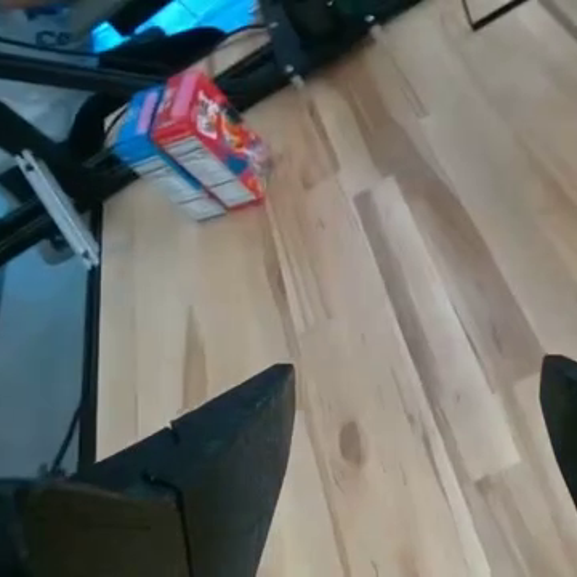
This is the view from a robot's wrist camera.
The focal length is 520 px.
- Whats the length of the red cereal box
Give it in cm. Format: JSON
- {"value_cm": 13.1}
